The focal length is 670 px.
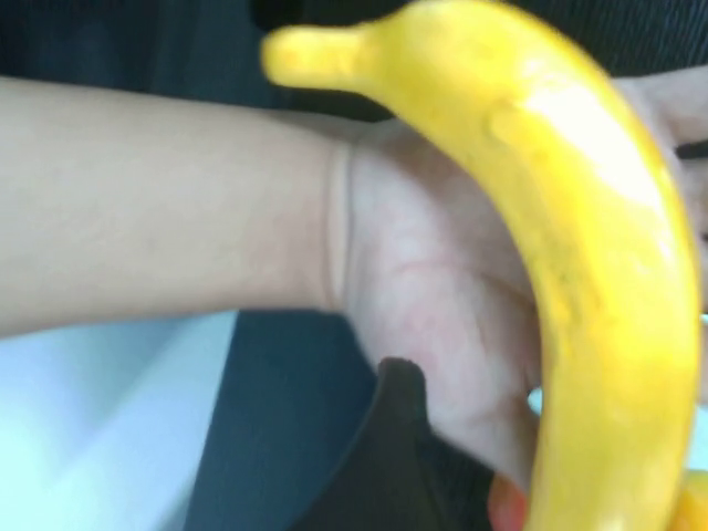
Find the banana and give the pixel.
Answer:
[575,220]

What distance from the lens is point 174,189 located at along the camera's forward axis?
0.210 metres

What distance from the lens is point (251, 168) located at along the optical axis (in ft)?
0.704

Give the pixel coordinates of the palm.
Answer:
(431,299)
